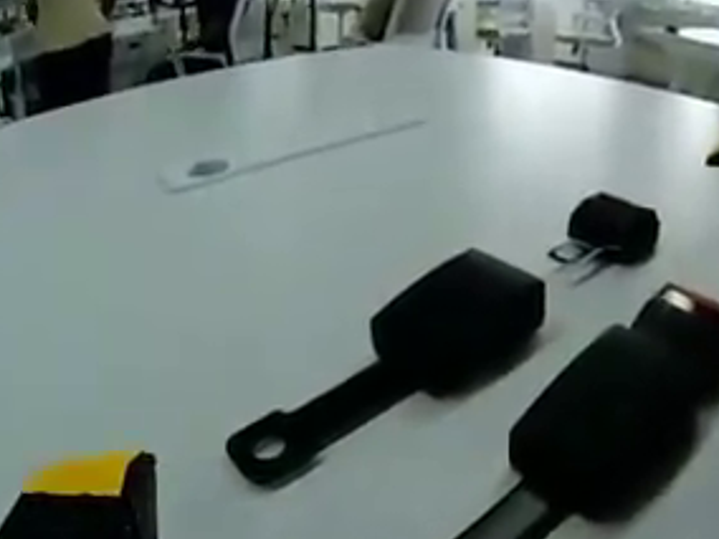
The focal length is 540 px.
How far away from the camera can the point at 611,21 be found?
328.7cm

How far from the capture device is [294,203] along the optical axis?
1.377ft

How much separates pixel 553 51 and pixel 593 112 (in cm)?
348.8

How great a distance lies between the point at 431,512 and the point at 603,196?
0.829 ft

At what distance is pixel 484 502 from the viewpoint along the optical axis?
0.184m

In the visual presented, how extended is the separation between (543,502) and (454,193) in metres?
0.286

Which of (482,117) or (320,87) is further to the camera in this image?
(320,87)

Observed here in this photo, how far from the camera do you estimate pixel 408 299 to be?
0.250 meters

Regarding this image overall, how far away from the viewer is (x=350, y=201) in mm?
418

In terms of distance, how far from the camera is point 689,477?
17.5cm

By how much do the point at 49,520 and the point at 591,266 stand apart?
0.313 metres

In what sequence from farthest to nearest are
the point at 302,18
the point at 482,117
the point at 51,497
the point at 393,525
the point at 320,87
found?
1. the point at 302,18
2. the point at 320,87
3. the point at 482,117
4. the point at 393,525
5. the point at 51,497

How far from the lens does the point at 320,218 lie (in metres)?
0.394

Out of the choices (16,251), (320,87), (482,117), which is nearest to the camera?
(16,251)

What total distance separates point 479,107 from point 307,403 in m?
0.512

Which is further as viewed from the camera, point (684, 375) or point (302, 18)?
point (302, 18)

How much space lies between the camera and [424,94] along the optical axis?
0.697 meters

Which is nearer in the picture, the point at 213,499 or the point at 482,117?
the point at 213,499

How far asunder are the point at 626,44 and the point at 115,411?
3762 millimetres

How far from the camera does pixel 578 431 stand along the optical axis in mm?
172

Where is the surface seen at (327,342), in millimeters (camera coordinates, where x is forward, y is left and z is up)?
(274, 17, -38)

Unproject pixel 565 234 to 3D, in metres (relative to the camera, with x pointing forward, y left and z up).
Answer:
(0.351, -0.143, 0.023)

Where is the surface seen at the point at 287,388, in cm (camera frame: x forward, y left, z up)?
(24.6, 3.5, -5.6)
